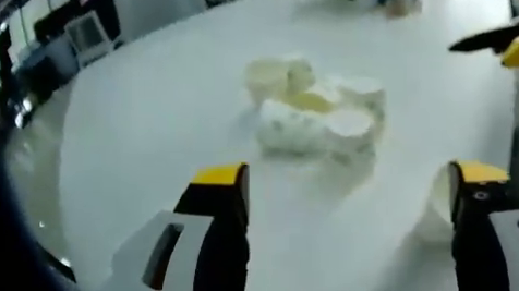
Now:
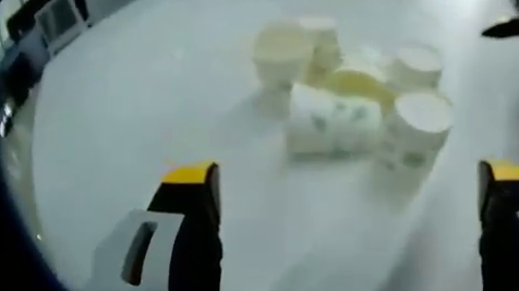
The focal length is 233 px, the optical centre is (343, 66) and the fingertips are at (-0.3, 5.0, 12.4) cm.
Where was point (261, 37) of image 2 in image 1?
[251, 66]
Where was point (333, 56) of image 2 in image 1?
[307, 82]
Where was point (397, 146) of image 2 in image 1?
[327, 147]
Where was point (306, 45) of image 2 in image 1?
[285, 74]
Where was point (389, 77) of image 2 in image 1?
[340, 99]
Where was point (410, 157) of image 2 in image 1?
[337, 158]
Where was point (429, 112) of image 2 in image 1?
[352, 121]
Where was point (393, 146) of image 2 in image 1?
[325, 147]
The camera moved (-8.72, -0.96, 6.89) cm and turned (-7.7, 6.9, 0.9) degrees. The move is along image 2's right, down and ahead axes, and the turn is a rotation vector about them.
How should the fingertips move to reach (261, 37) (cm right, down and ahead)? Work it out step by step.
Same point in image 1: (251, 66)
Lens distortion: too large to triangulate
Depth ≈ 24.3 cm
Right of the camera ≈ -9.1 cm
Down from the camera ≈ -3.2 cm
Offset = (right, down, depth) - fingertips = (-9.1, -3.2, 24.3) - (-0.3, 5.0, 12.4) = (-8.8, -8.2, 11.9) cm
If I closed now, would that point be between the fingertips? no
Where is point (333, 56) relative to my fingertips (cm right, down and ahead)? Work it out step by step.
Same point in image 1: (307, 82)
Lens distortion: small
Without the rotation = (307, 82) rotated by (7.7, -6.9, -0.9) degrees = (278, 51)
Shift in x = 278 - 333 = -55 px
Pixels from centre = 278 - 343 = -65 px
Depth = (focal length * move right - pixels from centre * move ahead) / shift = (233 * (-8.72) - (-65) * 6.89) / (-55) = (-2031.76 - (-447.85)) / (-55) = -1583.91 / (-55) = 28.8 cm
Right of the camera = (x - centre x) * depth / focal length = (333 - 343) * 28.8 / 233 = -1.2 cm
Down from the camera = (y - centre y) * depth / focal length = (56 - 66) * 28.8 / 233 = -1.2 cm
Offset = (right, down, depth) - fingertips = (-1.2, -1.2, 28.8) - (-0.3, 5.0, 12.4) = (-0.9, -6.2, 16.4) cm
If I closed now, would that point be between the fingertips? no
